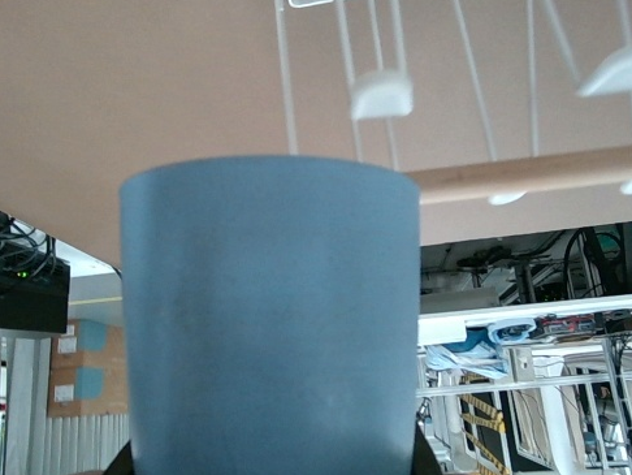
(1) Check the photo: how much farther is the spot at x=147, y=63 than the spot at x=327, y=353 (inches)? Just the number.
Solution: 11.1
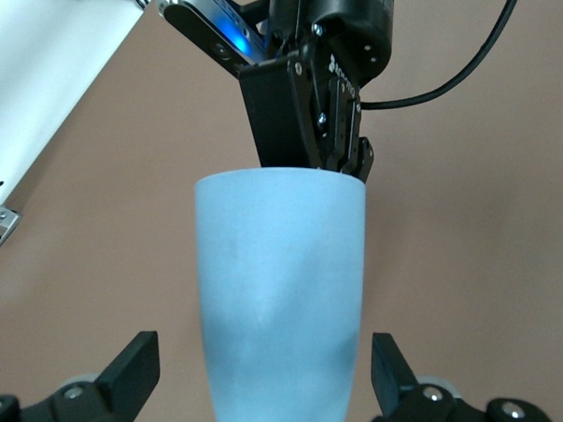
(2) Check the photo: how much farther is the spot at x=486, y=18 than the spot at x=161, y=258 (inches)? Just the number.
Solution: 4.6
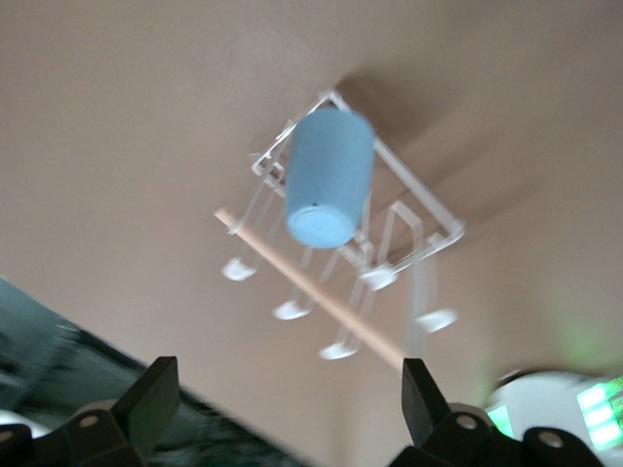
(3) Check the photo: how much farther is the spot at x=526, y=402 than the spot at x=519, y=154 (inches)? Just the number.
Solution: 7.4
